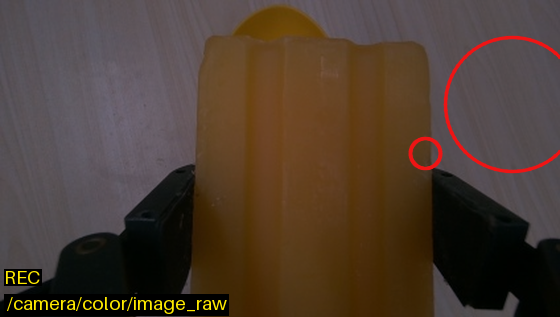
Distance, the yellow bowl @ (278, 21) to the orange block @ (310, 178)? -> I get 111 mm.
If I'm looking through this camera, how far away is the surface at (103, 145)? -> The surface at (103, 145) sits about 198 mm away.
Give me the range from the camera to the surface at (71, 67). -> Roughly 203 mm.
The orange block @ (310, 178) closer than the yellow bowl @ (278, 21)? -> Yes
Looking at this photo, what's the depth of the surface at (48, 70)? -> Roughly 202 mm.
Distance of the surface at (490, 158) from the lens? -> Around 212 mm.
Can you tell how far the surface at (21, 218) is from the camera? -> Its depth is about 189 mm.
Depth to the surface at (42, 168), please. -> Approximately 194 mm.
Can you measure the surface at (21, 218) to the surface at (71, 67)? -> It's about 108 mm.
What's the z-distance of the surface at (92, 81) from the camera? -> Roughly 203 mm from the viewpoint.
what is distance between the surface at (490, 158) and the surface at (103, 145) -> 281 mm
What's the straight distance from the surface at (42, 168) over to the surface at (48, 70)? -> That's roughly 70 mm.
